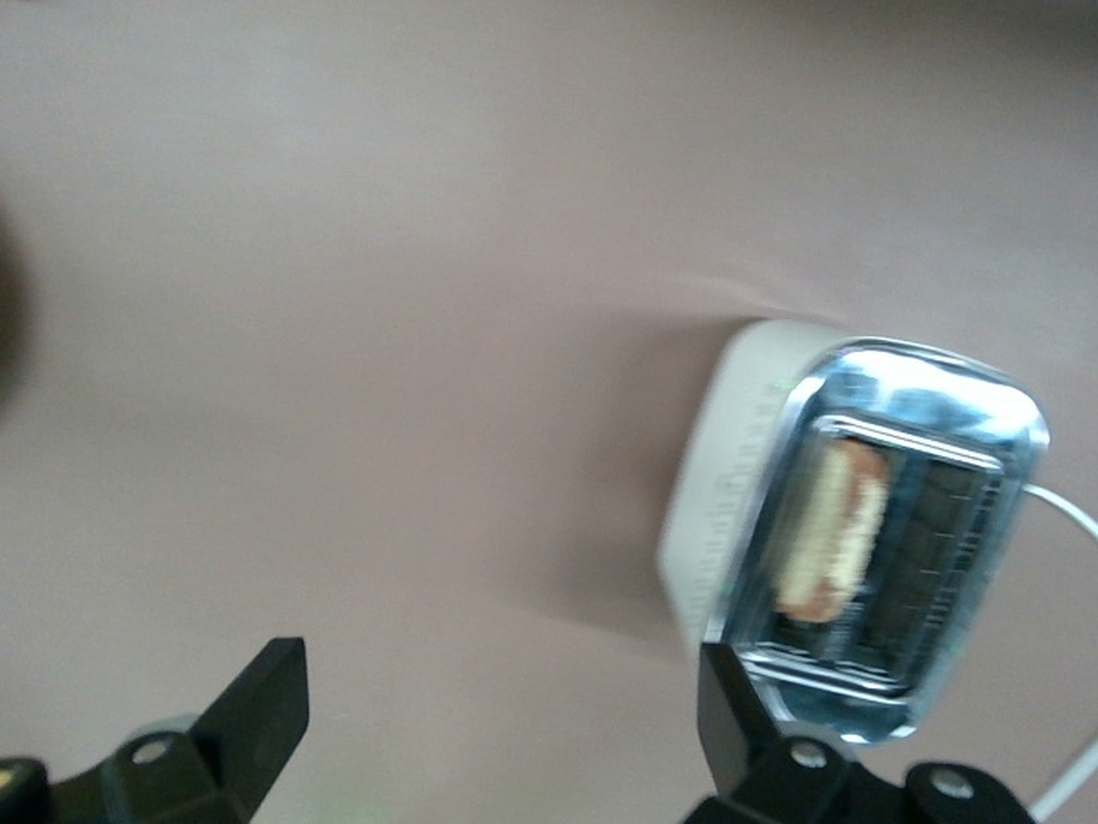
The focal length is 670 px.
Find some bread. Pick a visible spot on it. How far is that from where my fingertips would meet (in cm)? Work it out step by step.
Where the fingertips would meet: pixel (509, 656), depth ≈ 16.4 cm
Bread: pixel (832, 536), depth ≈ 38.0 cm
Forward = object depth − fingertip depth = 38.0 − 16.4 = 21.6 cm
Right of the fingertips ≈ 17.2 cm
Down from the fingertips ≈ 1.0 cm
Distance = √(forward² + right² + down²) = √(21.6² + 17.2² + 1.0²) = 27.6 cm
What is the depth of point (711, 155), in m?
0.504
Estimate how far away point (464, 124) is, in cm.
49.8
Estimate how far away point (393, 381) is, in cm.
53.8
